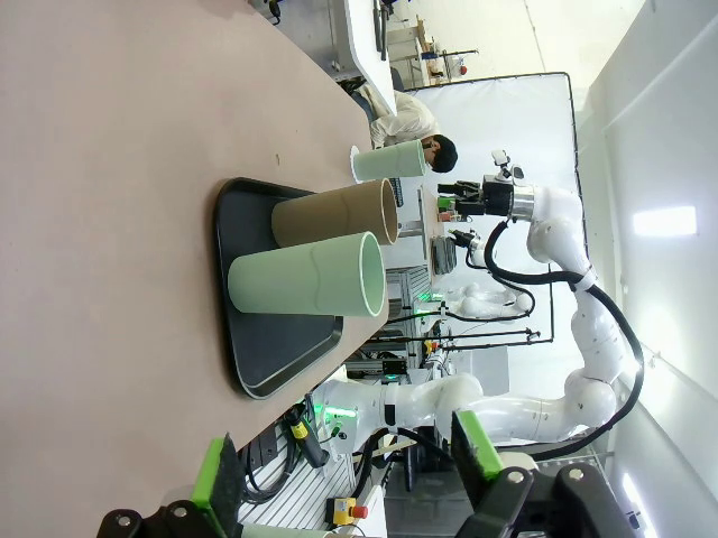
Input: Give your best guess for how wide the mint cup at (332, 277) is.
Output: 7.2 cm.
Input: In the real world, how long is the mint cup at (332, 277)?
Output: 17.3 cm.
